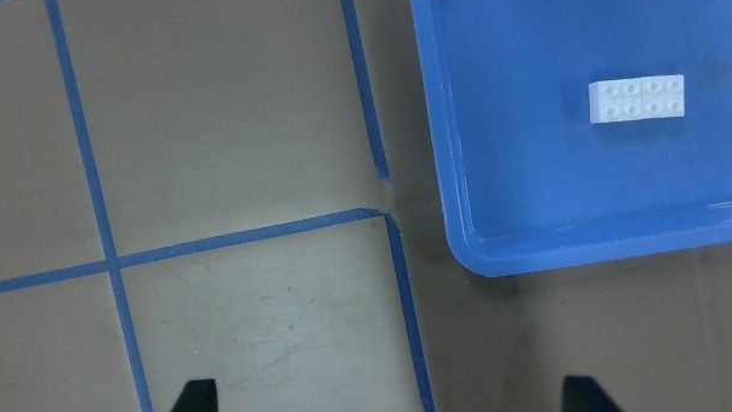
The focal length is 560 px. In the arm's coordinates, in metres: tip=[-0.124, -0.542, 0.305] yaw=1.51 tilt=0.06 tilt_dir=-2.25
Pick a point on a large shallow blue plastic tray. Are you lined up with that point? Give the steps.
Large shallow blue plastic tray: at (538, 6)
Spot straight below the gripper: (381, 224)
Offset right in the image ≈ 0.126 m
Offset up in the image ≈ 0.175 m
Image right, in the arm's axes = (cos(yaw), sin(yaw)) = (cos(1.51), sin(1.51)) = (0.061, 0.998)
Image up, in the arm's axes = (-sin(yaw), cos(yaw)) = (-0.998, 0.061)
Move = offset right * image right + offset up * image up = 0.126 * (0.061, 0.998) + 0.175 * (-0.998, 0.061) = (-0.167, 0.136) m
Target = tip + move = (-0.124, -0.542) + (-0.167, 0.136) = (-0.291, -0.406) m
Length of the move = sqrt((-0.167)^2 + 0.136^2) = 0.215 m
Lined up (within 0.02 m)? 0.215 >= 0.02, so no
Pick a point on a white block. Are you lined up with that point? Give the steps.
White block: at (643, 97)
Spot straight below the gripper: (381, 224)
Offset right in the image ≈ 0.202 m
Offset up in the image ≈ 0.100 m
Image right, in the arm's axes = (cos(yaw), sin(yaw)) = (cos(1.51), sin(1.51)) = (0.061, 0.998)
Image up, in the arm's axes = (-sin(yaw), cos(yaw)) = (-0.998, 0.061)
Move = offset right * image right + offset up * image up = 0.202 * (0.061, 0.998) + 0.100 * (-0.998, 0.061) = (-0.087, 0.208) m
Target = tip + move = (-0.124, -0.542) + (-0.087, 0.208) = (-0.211, -0.334) m
Length of the move = sqrt((-0.087)^2 + 0.208^2) = 0.225 m
Lined up (within 0.02 m)? 0.225 >= 0.02, so no
